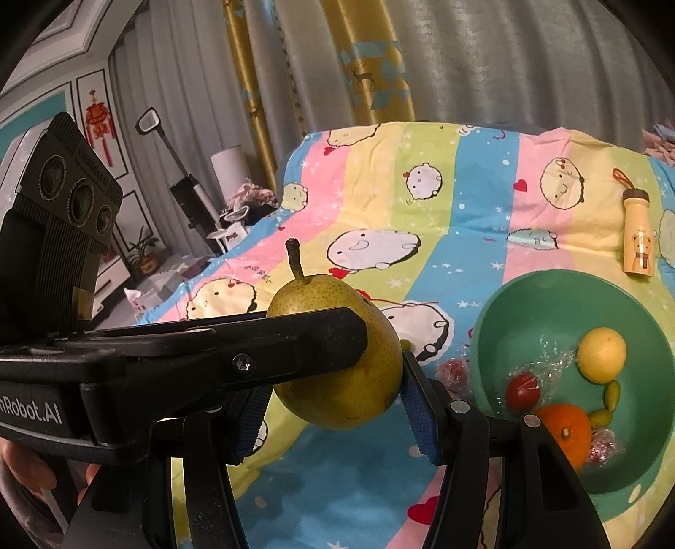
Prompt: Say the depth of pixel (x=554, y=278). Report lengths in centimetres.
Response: 18.0 cm.

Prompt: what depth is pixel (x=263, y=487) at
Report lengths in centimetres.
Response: 16.4 cm.

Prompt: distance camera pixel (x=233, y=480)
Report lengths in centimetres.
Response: 17.1 cm.

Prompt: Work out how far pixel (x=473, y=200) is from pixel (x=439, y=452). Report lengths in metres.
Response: 0.471 m.

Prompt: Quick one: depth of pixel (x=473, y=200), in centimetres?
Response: 41.6 cm.

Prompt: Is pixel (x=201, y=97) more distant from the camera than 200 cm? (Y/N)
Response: N.

